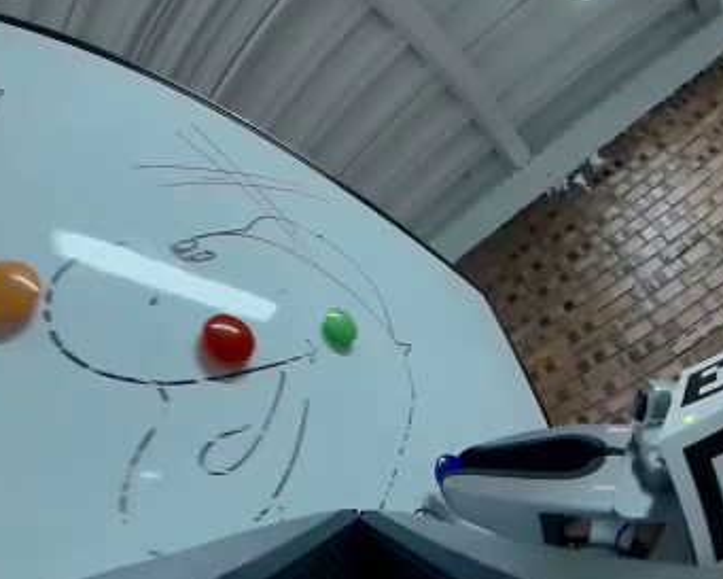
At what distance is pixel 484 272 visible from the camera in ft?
5.050

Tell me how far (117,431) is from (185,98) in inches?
15.30

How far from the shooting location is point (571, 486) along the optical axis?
11.6 cm

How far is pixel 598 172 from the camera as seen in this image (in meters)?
1.286

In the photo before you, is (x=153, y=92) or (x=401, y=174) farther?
(x=401, y=174)

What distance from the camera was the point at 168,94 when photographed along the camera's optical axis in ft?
1.037

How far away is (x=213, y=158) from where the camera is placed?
28.2 cm

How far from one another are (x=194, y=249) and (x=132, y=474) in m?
0.138

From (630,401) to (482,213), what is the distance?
116.1cm

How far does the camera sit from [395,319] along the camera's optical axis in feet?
1.028

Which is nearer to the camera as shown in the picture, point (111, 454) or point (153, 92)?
point (111, 454)

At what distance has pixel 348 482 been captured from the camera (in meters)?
0.148

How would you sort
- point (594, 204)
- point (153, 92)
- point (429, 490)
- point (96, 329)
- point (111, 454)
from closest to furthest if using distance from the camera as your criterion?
point (111, 454), point (96, 329), point (429, 490), point (153, 92), point (594, 204)

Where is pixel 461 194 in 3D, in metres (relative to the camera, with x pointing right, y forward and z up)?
(0.601, 1.937, 0.591)

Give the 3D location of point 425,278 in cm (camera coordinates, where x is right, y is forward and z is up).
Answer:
(9.2, 46.6, 1.7)

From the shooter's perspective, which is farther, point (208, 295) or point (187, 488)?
point (208, 295)

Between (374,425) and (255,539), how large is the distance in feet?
0.439

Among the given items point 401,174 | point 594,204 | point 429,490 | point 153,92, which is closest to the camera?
point 429,490

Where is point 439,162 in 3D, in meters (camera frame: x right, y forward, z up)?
(0.434, 1.772, 0.718)

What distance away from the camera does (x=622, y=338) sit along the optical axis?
3.228 feet

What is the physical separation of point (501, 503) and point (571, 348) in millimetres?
1225

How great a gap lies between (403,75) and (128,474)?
1.742 metres

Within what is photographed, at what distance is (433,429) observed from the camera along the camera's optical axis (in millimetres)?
235
